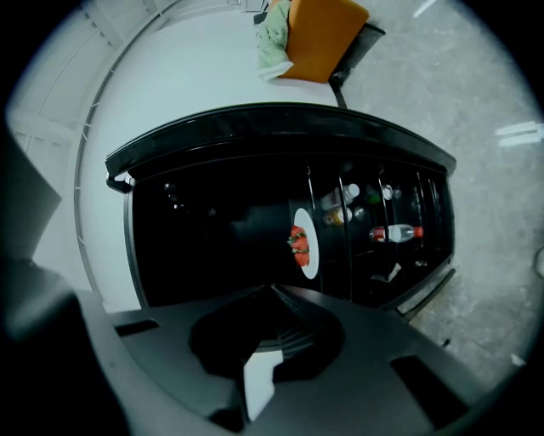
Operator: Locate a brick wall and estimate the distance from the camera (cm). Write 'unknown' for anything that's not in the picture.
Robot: unknown
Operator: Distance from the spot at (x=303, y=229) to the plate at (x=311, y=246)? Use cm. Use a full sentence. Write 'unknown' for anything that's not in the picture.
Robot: distance from the plate at (x=311, y=246) to the spot at (x=303, y=229) is roughly 4.6 cm
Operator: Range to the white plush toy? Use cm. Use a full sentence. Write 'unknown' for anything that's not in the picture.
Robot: unknown
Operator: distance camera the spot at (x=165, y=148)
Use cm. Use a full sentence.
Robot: Relative to the camera, the spot at (x=165, y=148) sits at a depth of 14.5 cm.
